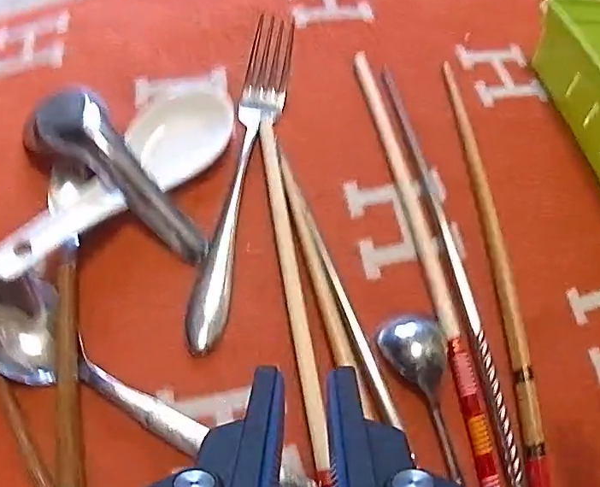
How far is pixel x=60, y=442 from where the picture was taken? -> about 16.1 centimeters
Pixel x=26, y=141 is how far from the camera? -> about 21.5 centimeters
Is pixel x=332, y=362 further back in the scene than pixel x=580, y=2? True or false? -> false
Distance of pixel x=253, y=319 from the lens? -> about 19.4 centimeters
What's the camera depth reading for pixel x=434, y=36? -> about 27.4 centimeters
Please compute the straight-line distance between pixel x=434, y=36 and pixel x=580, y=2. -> about 8.9 centimeters
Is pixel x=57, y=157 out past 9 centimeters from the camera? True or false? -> true
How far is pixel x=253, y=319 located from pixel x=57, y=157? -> about 11.0 centimeters
